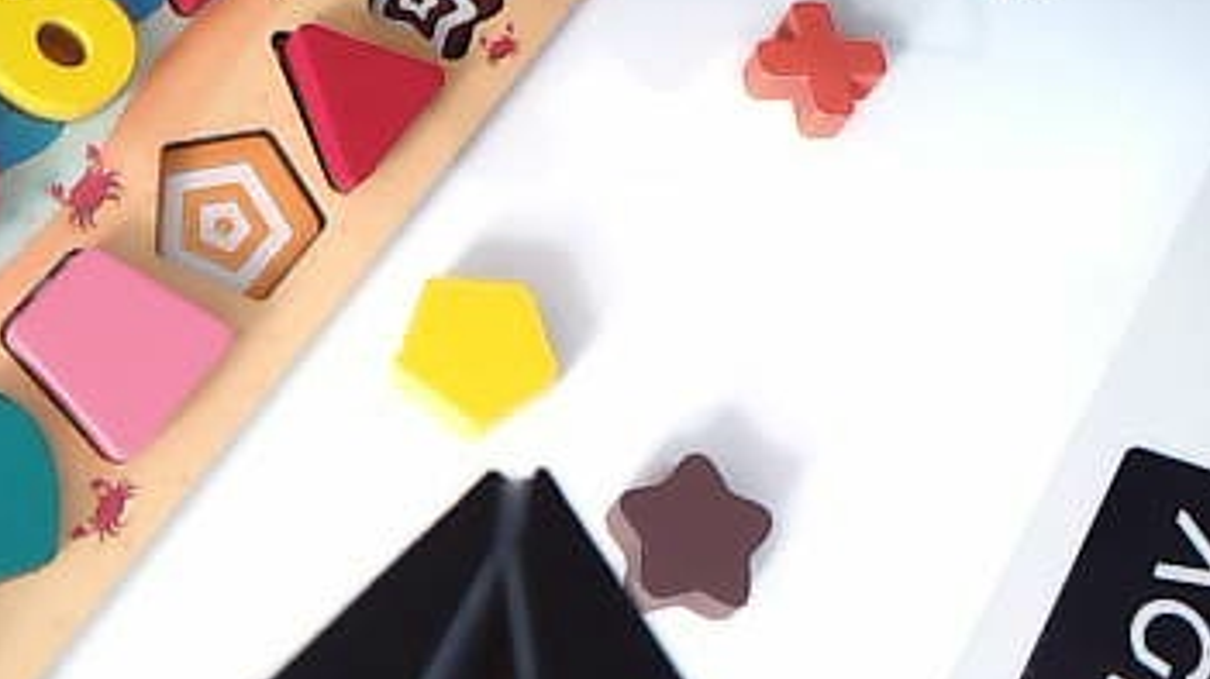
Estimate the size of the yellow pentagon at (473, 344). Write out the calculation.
Physical size ≈ 3.8 cm
Edges: (431, 281), (515, 407)
Apparent size = sqrt((515 - 431)^2 + (407 - 281)^2) = 151 px
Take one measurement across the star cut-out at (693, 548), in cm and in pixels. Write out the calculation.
Physical size ≈ 3.9 cm
Edges: (635, 490), (747, 602)
Apparent size = sqrt((747 - 635)^2 + (602 - 490)^2) = 158 px
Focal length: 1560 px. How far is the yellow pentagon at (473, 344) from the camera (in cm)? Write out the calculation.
Depth = focal length * physical size / apparent size = 1560 * 3.8 / 151 = 39.3 cm
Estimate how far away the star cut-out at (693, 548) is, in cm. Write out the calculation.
Depth = focal length * physical size / apparent size = 1560 * 3.9 / 158 = 38.5 cm
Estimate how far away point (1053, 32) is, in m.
0.512
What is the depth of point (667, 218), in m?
0.438
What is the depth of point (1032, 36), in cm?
50.8
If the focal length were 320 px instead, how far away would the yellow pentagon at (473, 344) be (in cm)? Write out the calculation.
Depth = focal length * physical size / apparent size = 320 * 3.8 / 151 = 8.1 cm
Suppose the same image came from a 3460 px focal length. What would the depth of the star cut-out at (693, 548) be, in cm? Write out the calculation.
Depth = focal length * physical size / apparent size = 3460 * 3.9 / 158 = 85.4 cm
